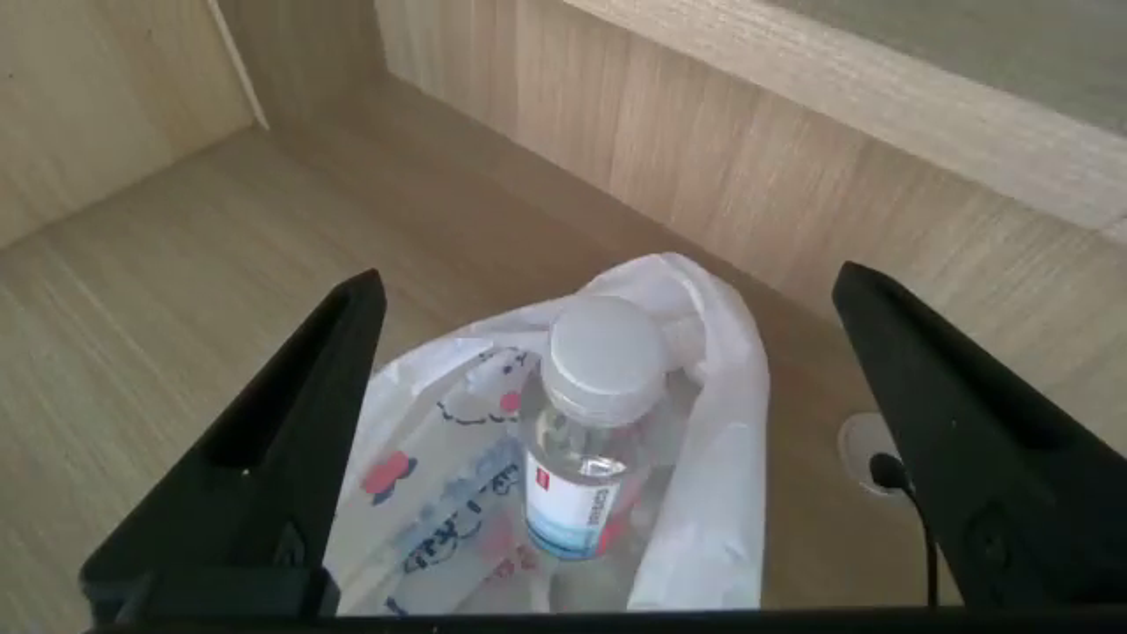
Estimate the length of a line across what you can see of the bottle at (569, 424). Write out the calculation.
True span ≈ 4.7 cm
Endpoints: (522, 414), (644, 441)
Apparent span = √((644 - 522)² + (441 - 414)²) = 125 px
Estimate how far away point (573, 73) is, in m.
0.429
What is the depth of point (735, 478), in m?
0.262
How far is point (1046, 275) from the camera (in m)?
0.308
